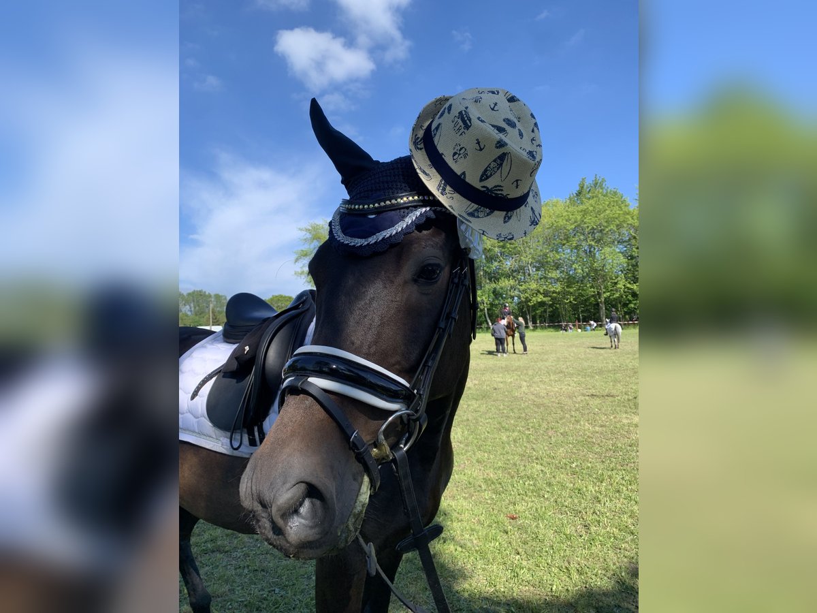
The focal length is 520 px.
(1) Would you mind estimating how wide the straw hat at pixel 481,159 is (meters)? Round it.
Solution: 0.26 meters.
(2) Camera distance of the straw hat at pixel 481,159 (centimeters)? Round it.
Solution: 83 centimeters.
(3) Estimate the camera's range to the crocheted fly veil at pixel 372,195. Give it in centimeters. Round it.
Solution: 87 centimeters.
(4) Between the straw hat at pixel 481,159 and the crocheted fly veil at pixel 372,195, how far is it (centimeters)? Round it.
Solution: 19 centimeters.
